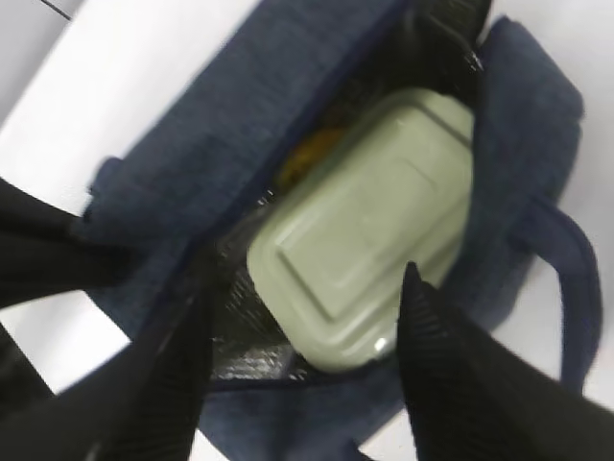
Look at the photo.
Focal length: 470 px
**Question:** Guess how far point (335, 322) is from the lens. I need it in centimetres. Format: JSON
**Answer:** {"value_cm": 21.3}

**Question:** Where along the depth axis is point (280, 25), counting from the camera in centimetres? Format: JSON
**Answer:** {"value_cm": 17.4}

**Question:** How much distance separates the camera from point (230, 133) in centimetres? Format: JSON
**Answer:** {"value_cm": 17.6}

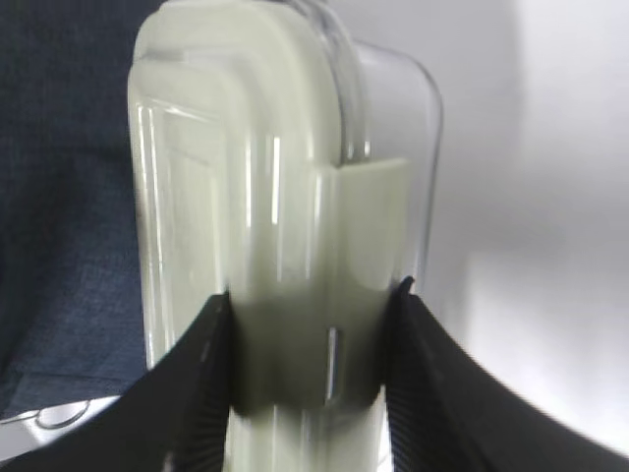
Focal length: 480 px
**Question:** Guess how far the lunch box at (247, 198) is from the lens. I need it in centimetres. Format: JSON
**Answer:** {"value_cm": 9.5}

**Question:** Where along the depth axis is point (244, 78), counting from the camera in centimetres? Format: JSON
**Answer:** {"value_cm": 9.5}

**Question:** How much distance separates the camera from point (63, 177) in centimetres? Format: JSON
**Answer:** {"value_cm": 19.2}

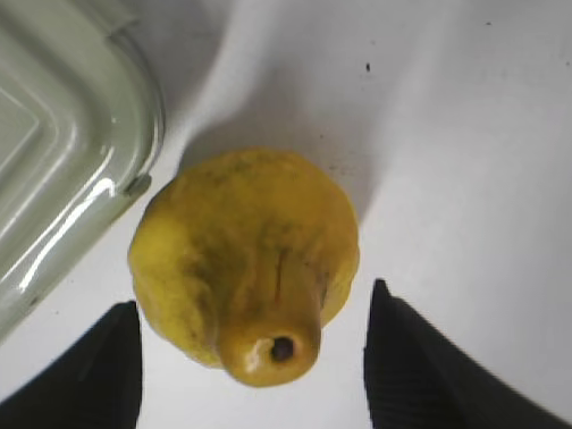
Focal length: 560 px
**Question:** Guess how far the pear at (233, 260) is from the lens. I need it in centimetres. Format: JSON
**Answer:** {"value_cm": 14.2}

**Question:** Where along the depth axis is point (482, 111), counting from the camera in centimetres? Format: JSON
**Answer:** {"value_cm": 18.7}

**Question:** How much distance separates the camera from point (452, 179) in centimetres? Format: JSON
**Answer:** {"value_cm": 19.7}

